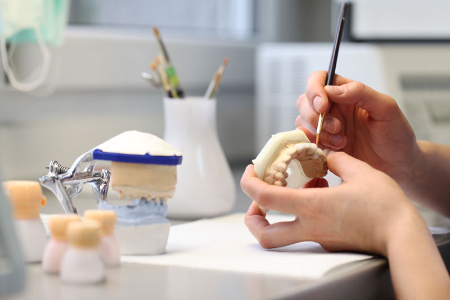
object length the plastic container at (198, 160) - 14.7 cm.
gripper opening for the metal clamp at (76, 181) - 6.4 cm.
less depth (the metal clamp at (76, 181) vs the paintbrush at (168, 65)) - The metal clamp.
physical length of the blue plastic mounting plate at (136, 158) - 7.5 cm.
